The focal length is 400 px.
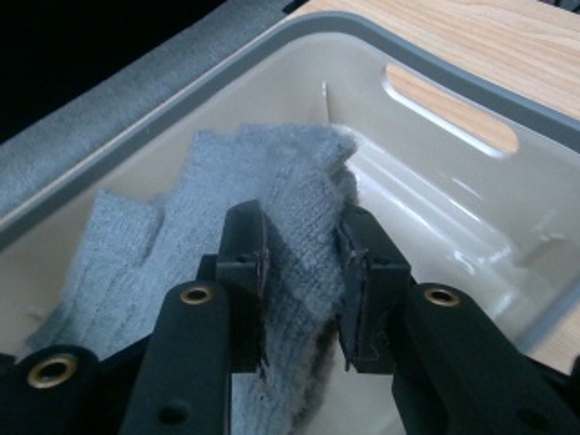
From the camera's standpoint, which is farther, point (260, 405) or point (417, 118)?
point (417, 118)

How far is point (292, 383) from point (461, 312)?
4.1 cm

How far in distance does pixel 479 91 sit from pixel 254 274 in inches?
6.44

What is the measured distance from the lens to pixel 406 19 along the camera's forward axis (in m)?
0.352

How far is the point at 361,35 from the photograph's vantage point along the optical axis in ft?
0.745

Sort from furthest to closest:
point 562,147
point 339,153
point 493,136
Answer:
point 493,136 → point 562,147 → point 339,153

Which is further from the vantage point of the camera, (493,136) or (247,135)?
(493,136)

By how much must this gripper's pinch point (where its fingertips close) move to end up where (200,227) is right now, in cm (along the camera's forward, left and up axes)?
(0.8, 2.7, 0.3)

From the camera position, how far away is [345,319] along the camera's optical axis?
0.087 metres

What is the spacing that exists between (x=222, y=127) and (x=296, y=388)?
0.609 feet

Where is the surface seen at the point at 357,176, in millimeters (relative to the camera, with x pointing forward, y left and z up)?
(274, -46, 28)

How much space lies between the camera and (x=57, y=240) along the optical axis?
0.685 ft

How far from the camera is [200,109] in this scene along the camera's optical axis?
225mm

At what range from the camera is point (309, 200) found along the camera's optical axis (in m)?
0.098

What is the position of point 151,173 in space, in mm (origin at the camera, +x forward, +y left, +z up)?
(227, 82, 26)

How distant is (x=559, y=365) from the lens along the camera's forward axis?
0.678 ft

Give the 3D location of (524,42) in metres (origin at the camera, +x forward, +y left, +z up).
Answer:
(0.317, -0.180, 0.135)

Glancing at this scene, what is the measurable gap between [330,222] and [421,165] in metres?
0.181

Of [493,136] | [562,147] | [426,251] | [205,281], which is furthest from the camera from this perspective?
[426,251]

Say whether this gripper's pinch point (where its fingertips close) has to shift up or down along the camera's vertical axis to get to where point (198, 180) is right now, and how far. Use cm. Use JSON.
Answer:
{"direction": "up", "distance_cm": 1.9}

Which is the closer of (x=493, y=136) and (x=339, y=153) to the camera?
(x=339, y=153)

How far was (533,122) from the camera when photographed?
0.588ft

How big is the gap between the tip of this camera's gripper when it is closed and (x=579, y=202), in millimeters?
144

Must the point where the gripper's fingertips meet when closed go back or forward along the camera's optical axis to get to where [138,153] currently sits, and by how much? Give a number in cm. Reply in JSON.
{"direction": "forward", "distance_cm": 10.2}

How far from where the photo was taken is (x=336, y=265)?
0.091 metres

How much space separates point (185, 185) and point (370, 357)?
8.1cm

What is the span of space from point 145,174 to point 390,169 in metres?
0.159
